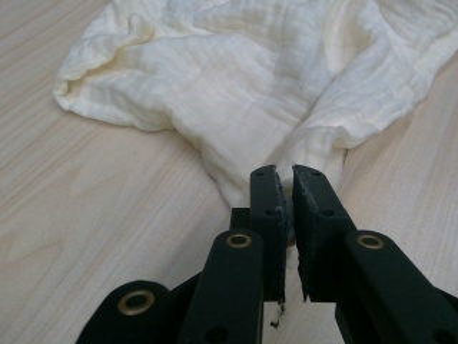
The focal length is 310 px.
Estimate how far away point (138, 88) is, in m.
0.169
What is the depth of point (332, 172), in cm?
14.6
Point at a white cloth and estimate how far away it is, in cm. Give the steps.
Pixel: (275, 78)
Edges: (60, 103), (414, 103)
Size in pixels = 414 - 60 = 354 px
Actual size: about 19.7 cm
Depth = focal length * actual size / size in pixels = 310 * 19.7 / 354 = 17.3 cm
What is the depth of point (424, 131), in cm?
17.4
